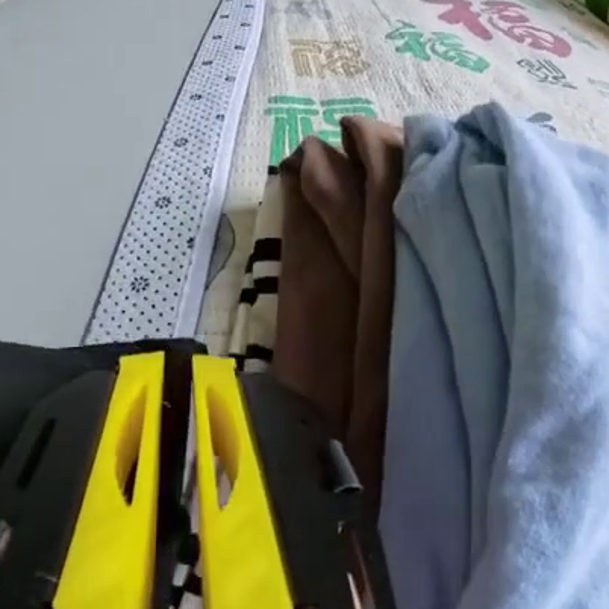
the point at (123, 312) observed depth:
8 in
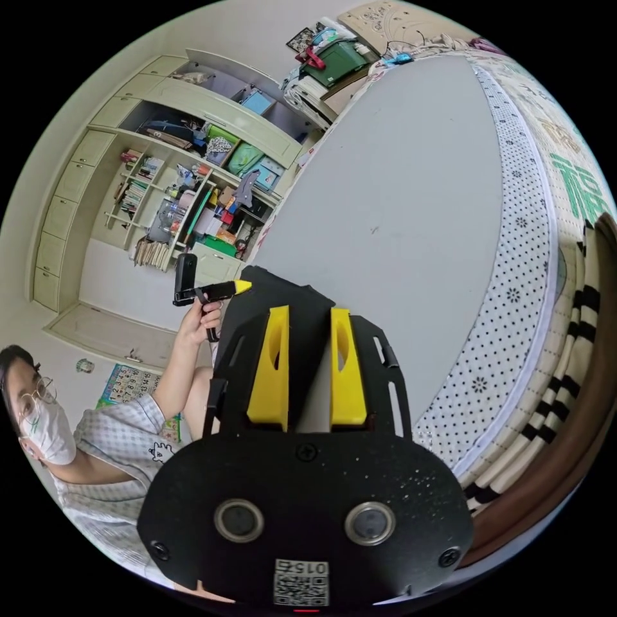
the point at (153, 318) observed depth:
83 in
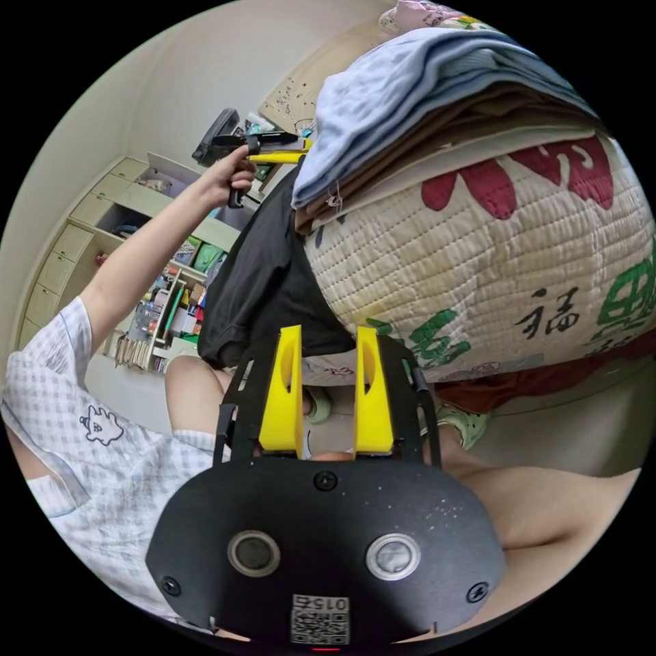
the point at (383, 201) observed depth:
5 in
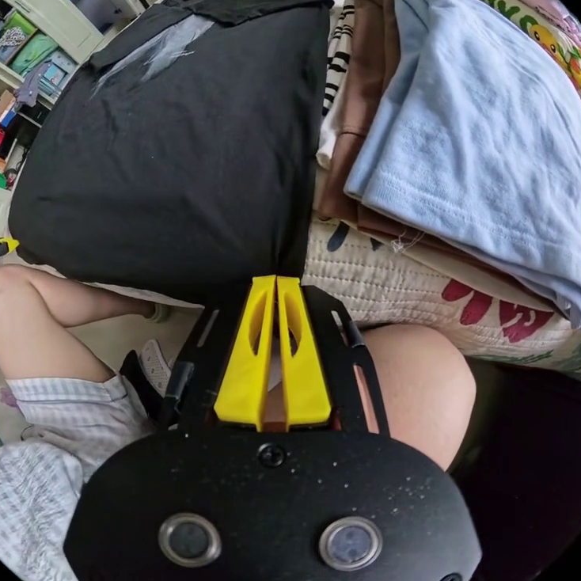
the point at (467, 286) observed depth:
6 in
